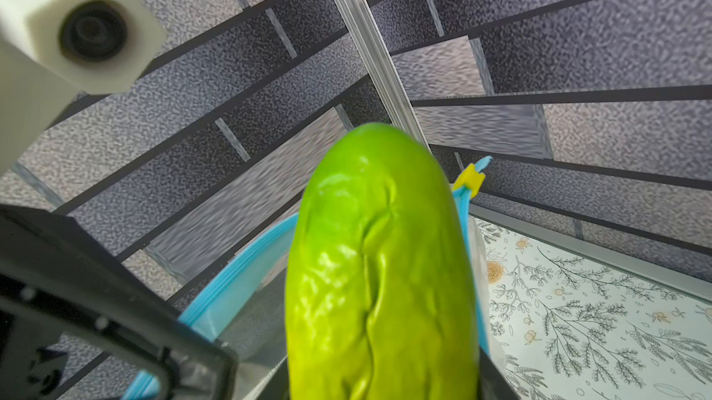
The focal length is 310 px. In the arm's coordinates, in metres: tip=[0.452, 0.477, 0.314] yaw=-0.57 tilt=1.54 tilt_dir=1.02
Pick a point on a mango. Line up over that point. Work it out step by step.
Mango: pixel (381, 287)
Going straight down, the gripper lands at: (383, 359)
Error right in the picture: about 0.016 m
Error up in the picture: about -0.011 m (measured in the arm's xy plane; from this camera angle, the point appears above the landing spot)
Picture right, in the arm's axes = (cos(yaw), sin(yaw)) = (cos(-0.57), sin(-0.57)) = (0.842, -0.540)
Picture up, in the arm's axes = (-sin(yaw), cos(yaw)) = (0.540, 0.842)
Move = error right * picture right + error up * picture up = 0.016 * (0.842, -0.540) + (-0.011) * (0.540, 0.842) = (0.008, -0.018) m
Goal = tip + move = (0.452, 0.477) + (0.008, -0.018) = (0.460, 0.459) m
Length of the move = sqrt(0.008^2 + (-0.018)^2) = 0.01970 m
Lined up before the move (within 0.02 m)? 0.01970 < 0.02, so yes
